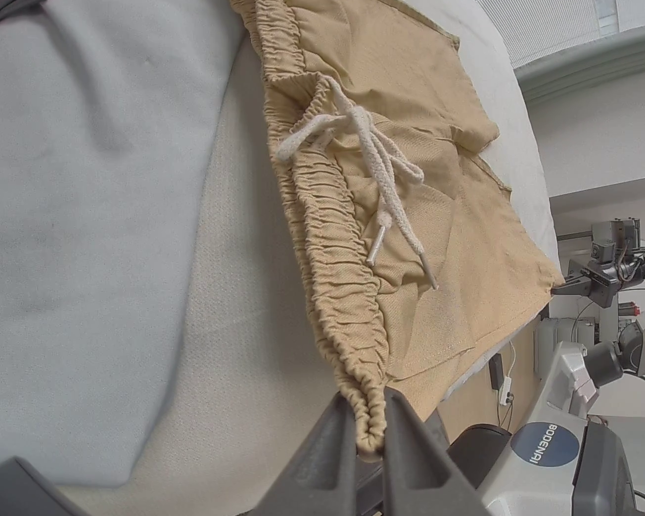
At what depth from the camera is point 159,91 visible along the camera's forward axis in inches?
4.50

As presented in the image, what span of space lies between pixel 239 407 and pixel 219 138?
6.25 inches

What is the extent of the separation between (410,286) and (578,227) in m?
2.650

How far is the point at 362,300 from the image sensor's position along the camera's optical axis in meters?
0.098

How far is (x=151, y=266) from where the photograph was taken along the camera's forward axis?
108 millimetres

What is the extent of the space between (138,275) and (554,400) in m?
0.471

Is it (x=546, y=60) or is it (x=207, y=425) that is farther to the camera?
(x=546, y=60)

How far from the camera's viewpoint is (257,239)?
155mm

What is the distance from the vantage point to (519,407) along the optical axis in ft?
4.984

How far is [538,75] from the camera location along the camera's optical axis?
1.087 m

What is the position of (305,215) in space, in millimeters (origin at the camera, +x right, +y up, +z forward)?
(-7, 18, 106)

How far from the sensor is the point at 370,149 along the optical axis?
11.5cm

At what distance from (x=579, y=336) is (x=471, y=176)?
235.3 centimetres

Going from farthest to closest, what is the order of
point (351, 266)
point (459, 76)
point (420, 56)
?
point (459, 76)
point (420, 56)
point (351, 266)

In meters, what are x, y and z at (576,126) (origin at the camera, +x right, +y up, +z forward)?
(1.757, 0.960, 1.142)

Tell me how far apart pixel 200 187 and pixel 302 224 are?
0.069 m

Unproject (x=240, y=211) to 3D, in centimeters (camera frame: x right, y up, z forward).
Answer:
(-4.9, 2.8, 15.1)

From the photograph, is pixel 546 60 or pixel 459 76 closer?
pixel 459 76

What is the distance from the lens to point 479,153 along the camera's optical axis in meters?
0.368

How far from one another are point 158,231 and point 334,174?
8.9 cm

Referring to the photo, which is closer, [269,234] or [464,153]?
[269,234]

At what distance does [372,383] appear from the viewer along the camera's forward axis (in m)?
0.073

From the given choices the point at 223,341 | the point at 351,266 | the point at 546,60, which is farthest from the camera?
the point at 546,60
